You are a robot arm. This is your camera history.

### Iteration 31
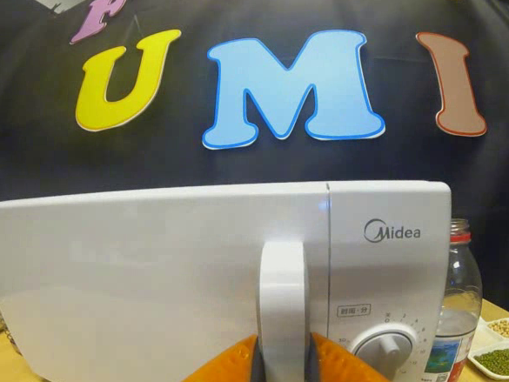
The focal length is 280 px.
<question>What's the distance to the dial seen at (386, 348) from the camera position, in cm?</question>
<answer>I'd estimate 12.2 centimeters.</answer>
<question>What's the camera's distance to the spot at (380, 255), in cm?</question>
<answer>13.1 centimeters from the camera.</answer>
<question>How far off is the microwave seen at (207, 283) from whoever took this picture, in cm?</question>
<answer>Approximately 14.4 centimeters.</answer>
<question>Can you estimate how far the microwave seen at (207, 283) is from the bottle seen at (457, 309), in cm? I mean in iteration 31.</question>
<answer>~18.2 centimeters</answer>

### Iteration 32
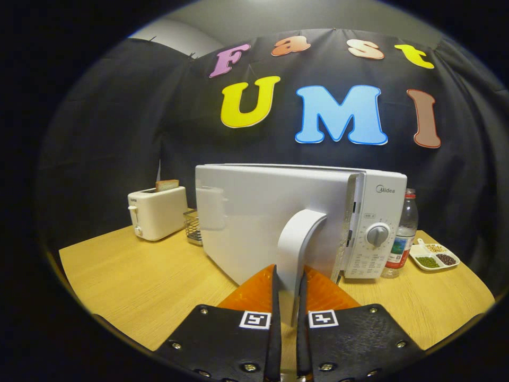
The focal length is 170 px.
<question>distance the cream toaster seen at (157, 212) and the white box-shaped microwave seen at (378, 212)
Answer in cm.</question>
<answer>Straight line: 55.7 centimeters.</answer>

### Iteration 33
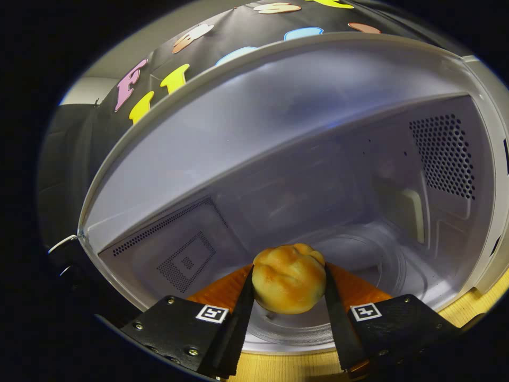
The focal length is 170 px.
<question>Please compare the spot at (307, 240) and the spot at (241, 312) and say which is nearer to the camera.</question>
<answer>The spot at (241, 312) is closest.</answer>
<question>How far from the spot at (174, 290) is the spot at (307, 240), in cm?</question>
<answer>Somewhere around 23.3 centimeters.</answer>
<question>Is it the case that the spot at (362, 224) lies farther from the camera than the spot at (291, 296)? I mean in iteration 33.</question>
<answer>yes</answer>

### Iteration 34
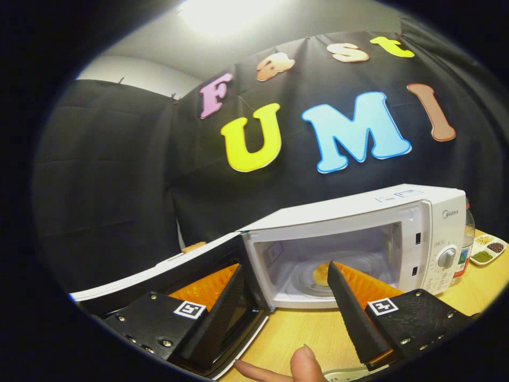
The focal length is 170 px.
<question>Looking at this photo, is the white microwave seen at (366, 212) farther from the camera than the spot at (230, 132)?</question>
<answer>no</answer>
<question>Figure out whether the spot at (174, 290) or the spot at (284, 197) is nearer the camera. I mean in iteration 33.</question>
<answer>The spot at (174, 290) is nearer.</answer>
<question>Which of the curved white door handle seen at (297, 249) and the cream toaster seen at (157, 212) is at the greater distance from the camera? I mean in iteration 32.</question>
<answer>Farther: the cream toaster</answer>
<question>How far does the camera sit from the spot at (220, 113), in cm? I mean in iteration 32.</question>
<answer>It's roughly 77.1 centimeters from the lens.</answer>
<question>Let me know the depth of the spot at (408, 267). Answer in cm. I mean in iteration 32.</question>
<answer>Roughly 25.3 centimeters from the viewpoint.</answer>
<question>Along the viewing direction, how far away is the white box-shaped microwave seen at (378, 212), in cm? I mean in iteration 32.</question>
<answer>The depth is 22.0 centimeters.</answer>
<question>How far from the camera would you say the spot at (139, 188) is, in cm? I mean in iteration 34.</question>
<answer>Its depth is about 81.4 centimeters.</answer>
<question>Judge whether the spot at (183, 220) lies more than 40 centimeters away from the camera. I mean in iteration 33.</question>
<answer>no</answer>
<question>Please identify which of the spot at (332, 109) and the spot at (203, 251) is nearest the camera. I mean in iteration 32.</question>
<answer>Should be the spot at (203, 251).</answer>
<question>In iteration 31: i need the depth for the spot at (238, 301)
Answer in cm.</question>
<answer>It's about 14.3 centimeters away.</answer>
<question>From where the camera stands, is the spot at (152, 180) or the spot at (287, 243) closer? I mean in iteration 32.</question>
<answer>The spot at (287, 243) is closer.</answer>
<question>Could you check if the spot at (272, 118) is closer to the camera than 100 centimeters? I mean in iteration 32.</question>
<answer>yes</answer>
